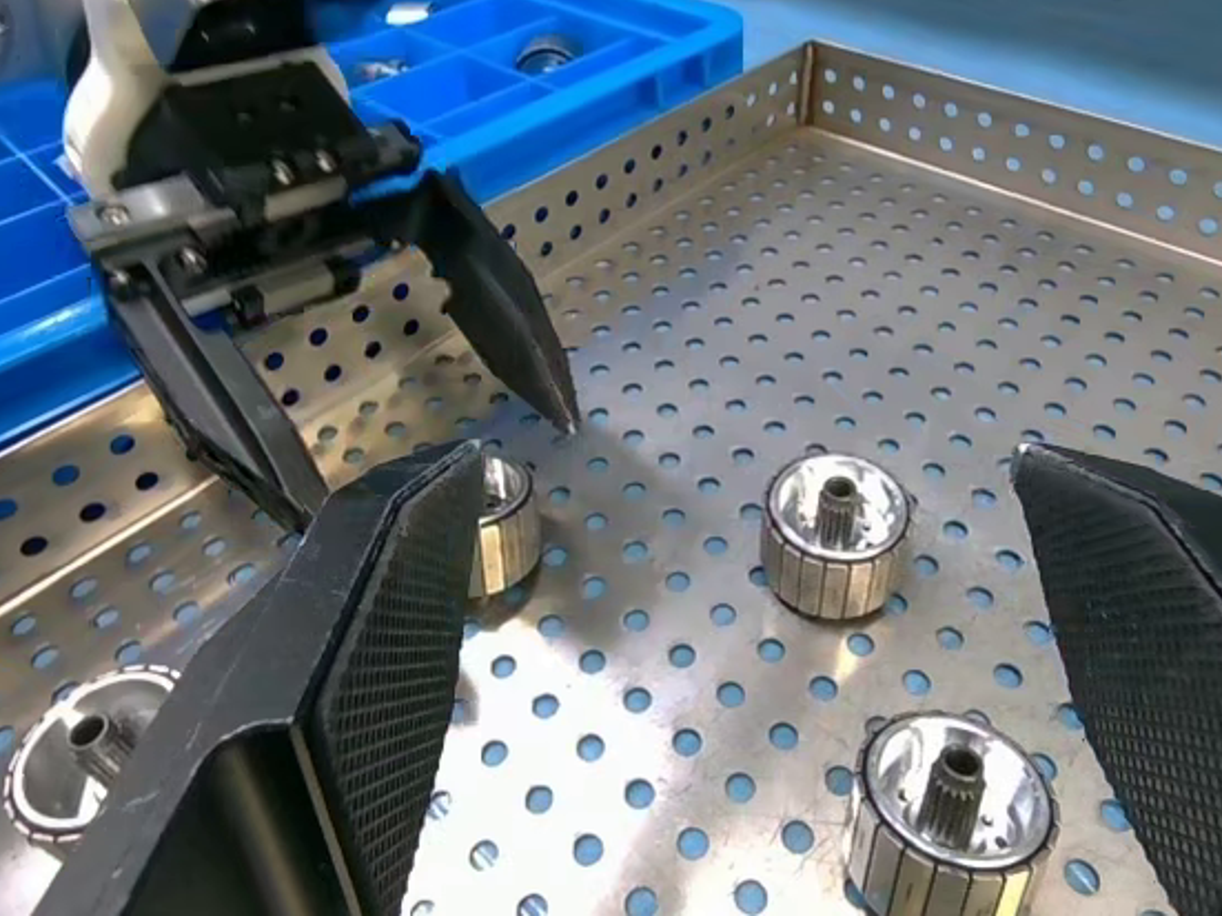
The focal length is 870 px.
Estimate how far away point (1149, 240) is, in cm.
32.2
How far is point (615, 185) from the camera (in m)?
0.33
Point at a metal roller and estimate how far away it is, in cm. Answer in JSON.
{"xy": [952, 821], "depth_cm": 15.2}
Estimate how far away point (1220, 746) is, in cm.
6.5
